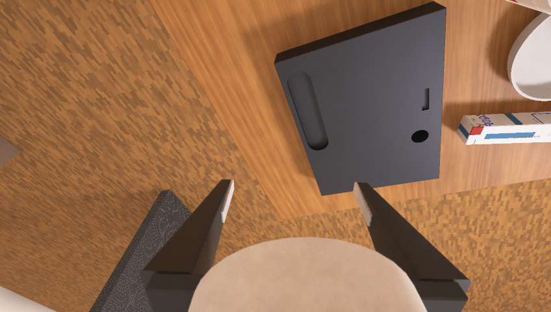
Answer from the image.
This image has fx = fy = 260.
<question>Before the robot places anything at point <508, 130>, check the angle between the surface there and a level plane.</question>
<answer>~0 deg</answer>
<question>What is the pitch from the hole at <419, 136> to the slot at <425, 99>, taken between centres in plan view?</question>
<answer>~5.0 centimetres</answer>
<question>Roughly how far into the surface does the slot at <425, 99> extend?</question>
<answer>~0.3 centimetres</answer>
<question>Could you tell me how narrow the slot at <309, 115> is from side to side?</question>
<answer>~2.7 centimetres</answer>
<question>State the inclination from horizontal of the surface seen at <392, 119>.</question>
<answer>~0 deg</answer>
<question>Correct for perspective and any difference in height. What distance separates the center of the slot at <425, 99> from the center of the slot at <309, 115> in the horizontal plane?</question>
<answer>~12.9 centimetres</answer>
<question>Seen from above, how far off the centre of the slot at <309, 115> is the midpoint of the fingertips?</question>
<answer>~6.2 centimetres</answer>
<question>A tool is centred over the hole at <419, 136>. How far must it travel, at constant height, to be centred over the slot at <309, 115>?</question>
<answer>~13.8 centimetres</answer>
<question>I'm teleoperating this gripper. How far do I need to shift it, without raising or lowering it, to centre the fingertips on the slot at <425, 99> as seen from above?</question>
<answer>~14.2 centimetres</answer>
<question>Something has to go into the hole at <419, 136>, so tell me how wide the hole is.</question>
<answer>~1.9 centimetres</answer>
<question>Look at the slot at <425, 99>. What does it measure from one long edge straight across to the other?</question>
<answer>~0.7 centimetres</answer>
